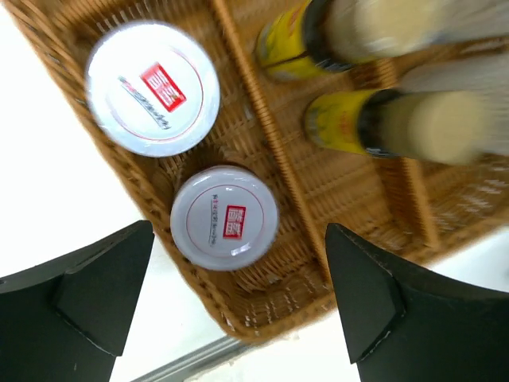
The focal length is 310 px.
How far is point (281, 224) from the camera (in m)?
0.293
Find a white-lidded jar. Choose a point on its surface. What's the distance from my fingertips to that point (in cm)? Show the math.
Where the fingertips would meet: at (237, 229), depth ~ 14.9 cm
White-lidded jar: at (153, 83), depth ~ 14.7 cm
Forward = object depth - fingertip depth = 14.7 - 14.9 = -0.2 cm
Right of the fingertips ~ -4.0 cm
Down from the fingertips ~ -6.9 cm
Distance = sqrt(forward**2 + right**2 + down**2) = sqrt((-0.2)**2 + (-4.0)**2 + (-6.9)**2) = 8.0 cm
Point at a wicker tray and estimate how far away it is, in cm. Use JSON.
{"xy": [419, 210], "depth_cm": 24.6}
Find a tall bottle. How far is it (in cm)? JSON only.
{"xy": [322, 36], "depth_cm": 12.9}
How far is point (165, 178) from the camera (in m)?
0.250
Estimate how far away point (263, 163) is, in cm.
27.0
